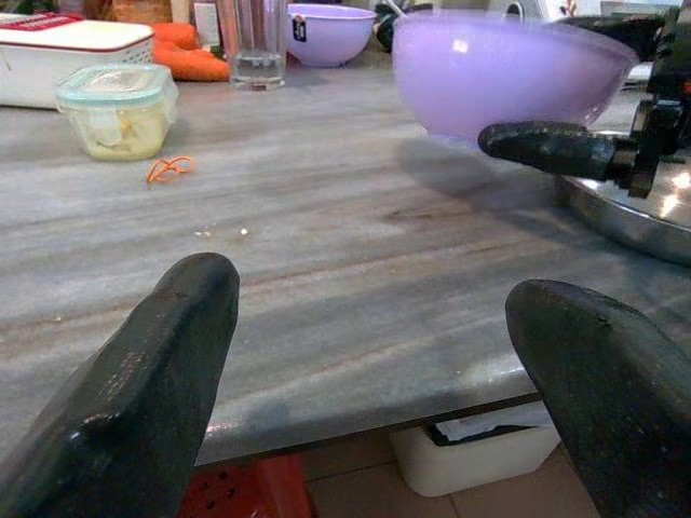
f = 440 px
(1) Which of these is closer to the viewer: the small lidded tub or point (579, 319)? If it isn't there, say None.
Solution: Point (579, 319).
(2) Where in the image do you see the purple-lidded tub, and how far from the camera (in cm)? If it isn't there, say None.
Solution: None
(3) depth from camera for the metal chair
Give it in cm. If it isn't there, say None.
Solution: None
